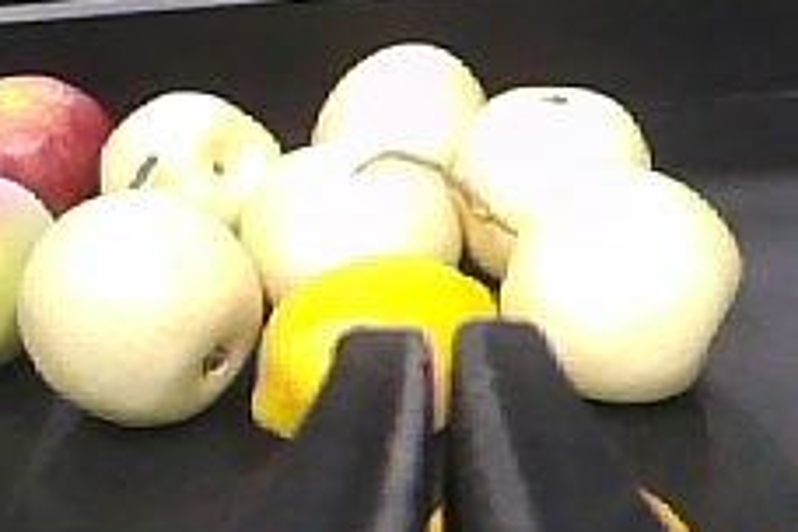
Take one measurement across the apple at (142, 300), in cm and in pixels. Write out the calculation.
Physical size ≈ 8.1 cm
Endpoints: (87, 411), (192, 202)
Size in the image = sqrt((192 - 87)^2 + (411 - 202)^2) = 234 px
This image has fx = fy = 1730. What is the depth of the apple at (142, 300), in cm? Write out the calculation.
Distance from the camera = focal length * physical size / size in the image = 1730 * 8.1 / 234 = 59.9 cm
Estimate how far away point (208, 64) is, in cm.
83.7
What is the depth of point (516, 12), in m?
0.82
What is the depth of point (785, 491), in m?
0.56
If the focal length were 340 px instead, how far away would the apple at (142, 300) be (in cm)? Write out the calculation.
Distance from the camera = focal length * physical size / size in the image = 340 * 8.1 / 234 = 11.8 cm
